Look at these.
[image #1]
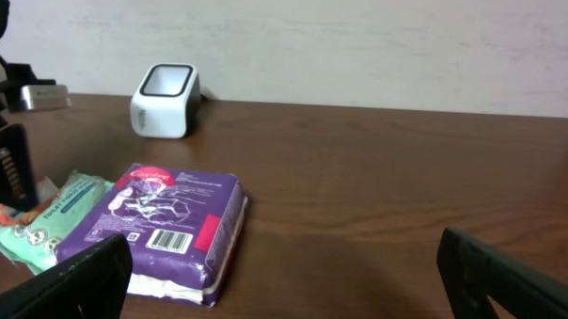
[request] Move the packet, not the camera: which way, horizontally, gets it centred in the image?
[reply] Right.
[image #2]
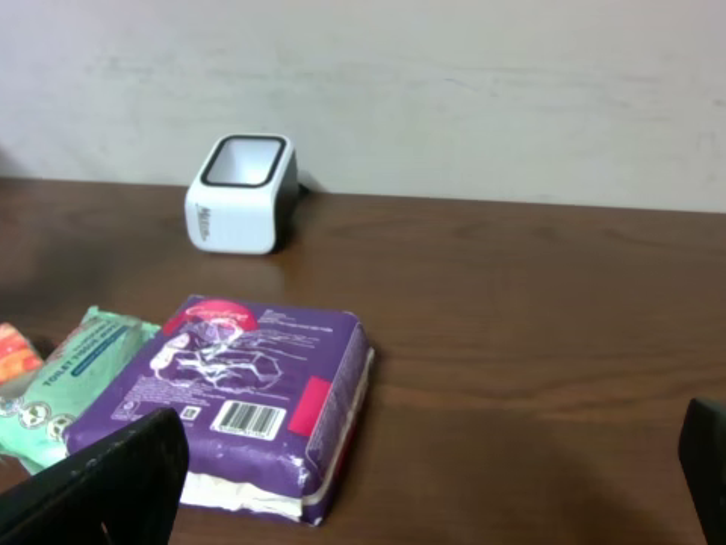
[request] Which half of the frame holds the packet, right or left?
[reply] Left.
